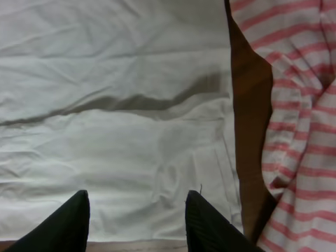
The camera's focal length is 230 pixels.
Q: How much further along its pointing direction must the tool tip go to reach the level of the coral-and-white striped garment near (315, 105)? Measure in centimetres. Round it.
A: Around 13 cm forward.
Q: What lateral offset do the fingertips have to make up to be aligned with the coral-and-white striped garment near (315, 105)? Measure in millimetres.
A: I'd say 166 mm right.
